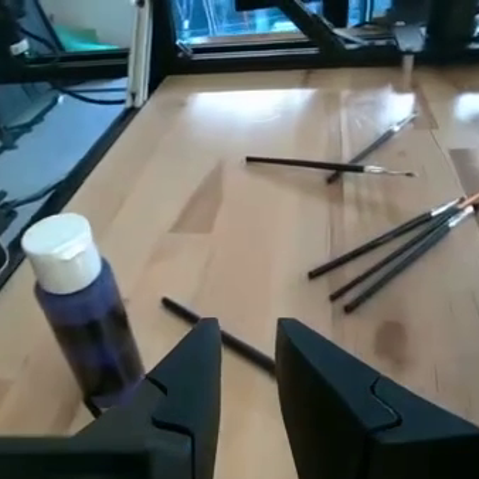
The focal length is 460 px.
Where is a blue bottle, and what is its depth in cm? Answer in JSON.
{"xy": [77, 291], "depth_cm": 18.5}
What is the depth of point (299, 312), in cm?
26.9
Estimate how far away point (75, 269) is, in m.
0.180
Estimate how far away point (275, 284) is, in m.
0.289
